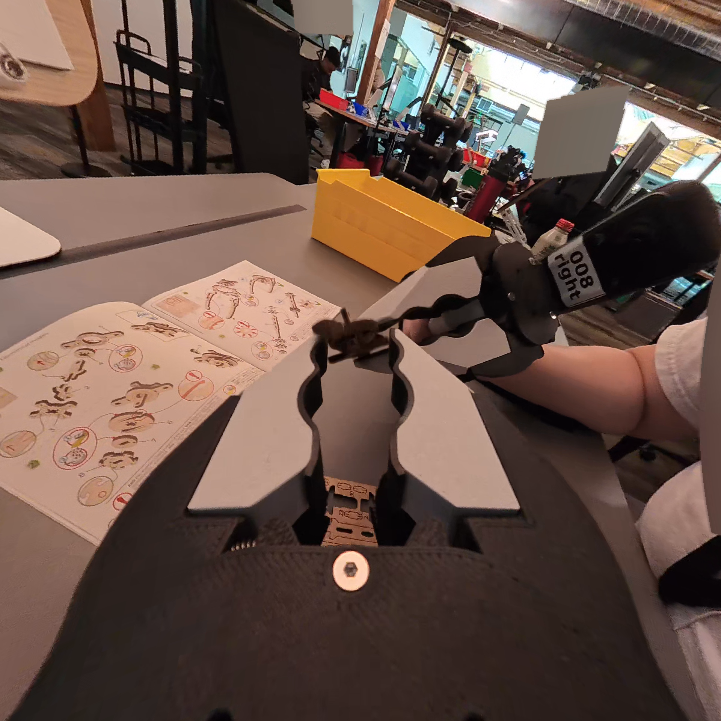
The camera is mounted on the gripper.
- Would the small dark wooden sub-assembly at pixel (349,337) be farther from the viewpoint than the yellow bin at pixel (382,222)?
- no
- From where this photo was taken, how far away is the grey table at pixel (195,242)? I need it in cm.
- 38.9 cm
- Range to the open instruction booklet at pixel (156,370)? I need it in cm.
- 21.1 cm
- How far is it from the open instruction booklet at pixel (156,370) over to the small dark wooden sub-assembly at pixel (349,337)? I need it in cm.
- 15.6 cm
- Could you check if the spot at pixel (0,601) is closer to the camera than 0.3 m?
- yes
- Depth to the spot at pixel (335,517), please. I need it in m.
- 0.193 m
